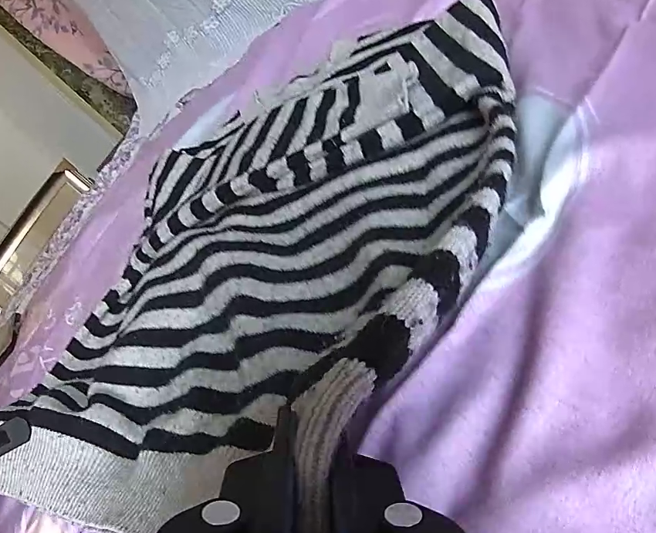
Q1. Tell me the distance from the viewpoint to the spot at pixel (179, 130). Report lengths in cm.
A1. Roughly 77.7 centimetres.

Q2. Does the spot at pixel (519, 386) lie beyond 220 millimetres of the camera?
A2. no

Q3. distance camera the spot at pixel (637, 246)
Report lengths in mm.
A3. Maybe 146 millimetres.

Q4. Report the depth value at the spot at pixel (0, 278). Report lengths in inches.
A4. 57.1 inches from the camera.

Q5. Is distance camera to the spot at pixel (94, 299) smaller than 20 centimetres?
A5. no

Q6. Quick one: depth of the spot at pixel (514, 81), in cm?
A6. Close to 26.7 centimetres.

